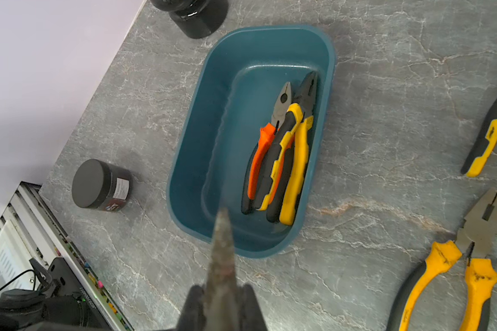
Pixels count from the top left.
Q1. Would you mind estimating how wide the black jar seen at (101, 184) is, in millimetres? Leave out the unit.
A1. 85

Q2. Estimate the distance between the camera and the pliers seen at (471, 245). Measure in millimetres. Leave out the unit.
A2. 250

Q3. How far does the camera sit from the black jar seen at (101, 184), in millimetres? Leave out the unit.
A3. 411

